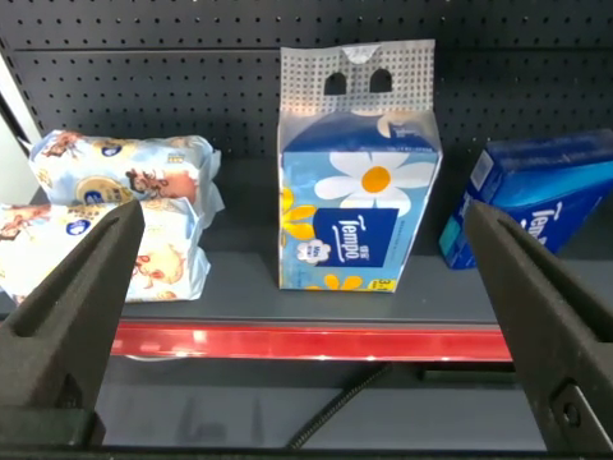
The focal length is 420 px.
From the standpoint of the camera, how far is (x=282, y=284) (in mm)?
477

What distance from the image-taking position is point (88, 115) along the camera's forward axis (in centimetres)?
57.9

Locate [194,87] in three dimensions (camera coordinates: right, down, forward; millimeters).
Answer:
(-153, -194, 559)

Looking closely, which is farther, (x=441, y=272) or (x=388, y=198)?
(x=441, y=272)

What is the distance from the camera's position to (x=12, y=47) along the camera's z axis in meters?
0.505

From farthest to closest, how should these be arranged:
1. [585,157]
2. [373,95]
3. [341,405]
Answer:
[341,405] > [585,157] > [373,95]

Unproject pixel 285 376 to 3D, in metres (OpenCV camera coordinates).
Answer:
(-0.042, 0.286, 0.816)

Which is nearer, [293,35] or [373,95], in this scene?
[373,95]

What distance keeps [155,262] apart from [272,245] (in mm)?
165

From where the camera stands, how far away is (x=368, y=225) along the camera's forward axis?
0.408 meters

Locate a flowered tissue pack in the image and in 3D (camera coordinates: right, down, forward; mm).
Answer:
[359,192], at (46, -33, 377)

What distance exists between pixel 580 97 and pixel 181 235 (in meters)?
0.562

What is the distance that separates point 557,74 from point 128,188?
1.866 ft

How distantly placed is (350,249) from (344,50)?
0.190 m

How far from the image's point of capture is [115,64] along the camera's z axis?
0.529m

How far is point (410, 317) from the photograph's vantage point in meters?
0.480

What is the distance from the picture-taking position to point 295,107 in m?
0.368

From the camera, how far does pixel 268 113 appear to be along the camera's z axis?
0.593 meters
